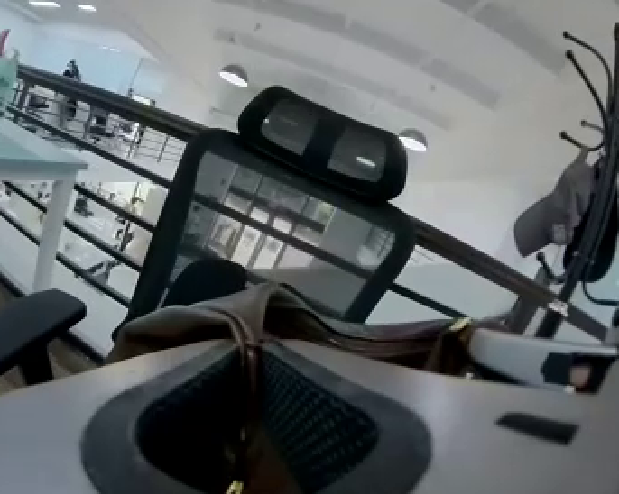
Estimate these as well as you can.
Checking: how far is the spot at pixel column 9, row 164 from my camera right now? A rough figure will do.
16 in
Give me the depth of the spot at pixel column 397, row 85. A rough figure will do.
168 in
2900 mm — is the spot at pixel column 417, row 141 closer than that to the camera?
no
